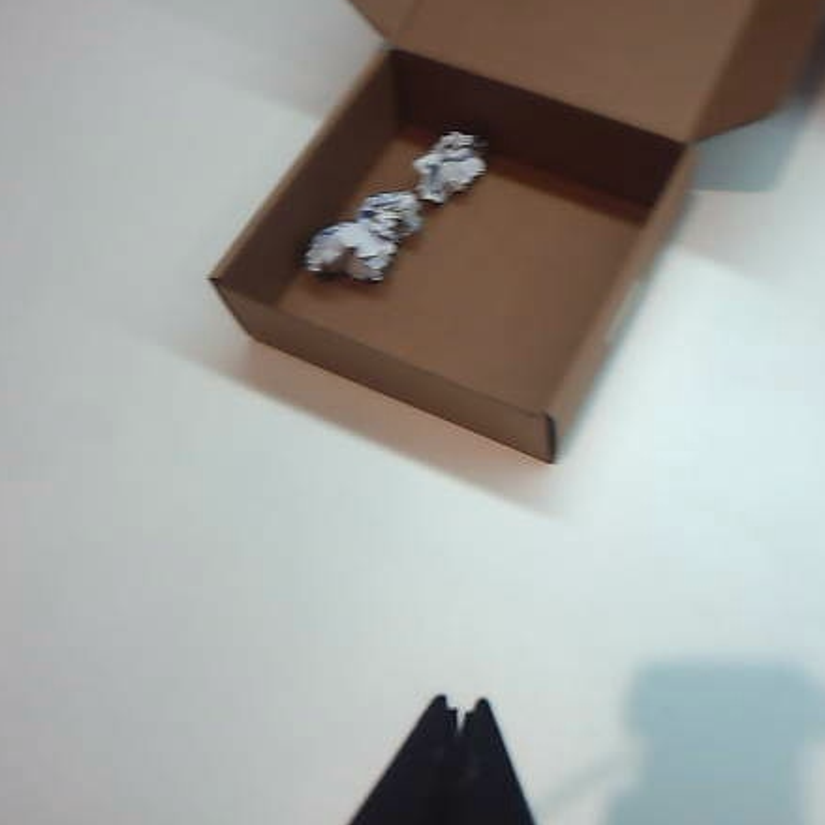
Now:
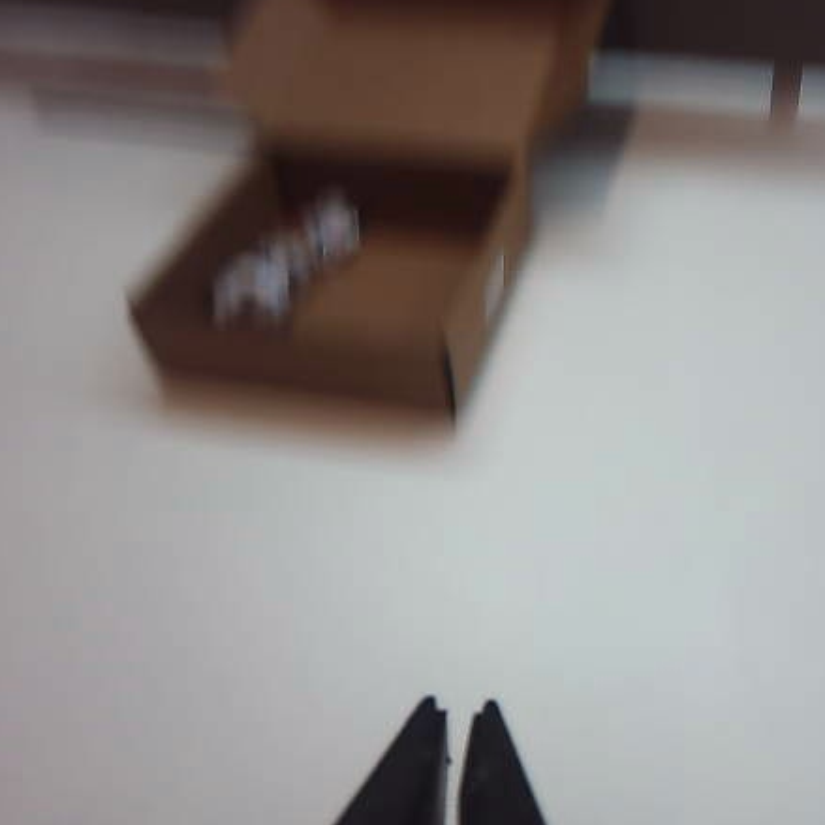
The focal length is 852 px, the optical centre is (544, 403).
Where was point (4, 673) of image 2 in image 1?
[91, 676]
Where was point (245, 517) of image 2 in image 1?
[327, 538]
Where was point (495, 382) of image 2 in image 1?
[608, 410]
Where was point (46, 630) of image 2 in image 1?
[130, 634]
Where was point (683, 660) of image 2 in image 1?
[750, 821]
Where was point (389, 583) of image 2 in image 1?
[465, 655]
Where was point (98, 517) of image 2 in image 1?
[182, 506]
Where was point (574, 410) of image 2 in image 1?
[690, 469]
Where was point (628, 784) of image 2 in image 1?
out of view
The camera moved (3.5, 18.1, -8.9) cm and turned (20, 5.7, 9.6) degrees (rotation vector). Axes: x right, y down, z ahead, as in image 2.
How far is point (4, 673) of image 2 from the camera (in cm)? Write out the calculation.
Match in image 1: (91, 676)
Lens distortion: small
Without the rotation = (91, 676) rotated by (-20, -5.7, -9.6) degrees = (-51, 1211)
Parallax in y = 1211 - 673 = 538 px
Pixels from centre = 1211 - 403 = 808 px
Depth = (focal length * move down - pixels from centre * move ahead) / parallax = (852 * 18.1 - 808 * (-8.9)) / 538 = (15421.2 - (-7191.2)) / 538 = 22612.4 / 538 = 42.0 cm
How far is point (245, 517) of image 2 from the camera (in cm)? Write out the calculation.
Match in image 1: (327, 538)
Lens distortion: small
Without the rotation = (327, 538) rotated by (-20, -5.7, -9.6) degrees = (254, 936)
Parallax in y = 936 - 517 = 419 px
Pixels from centre = 936 - 403 = 533 px
Depth = (focal length * move down - pixels from centre * move ahead) / parallax = (852 * 18.1 - 533 * (-8.9)) / 419 = (15421.2 - (-4743.7)) / 419 = 20164.9 / 419 = 48.1 cm
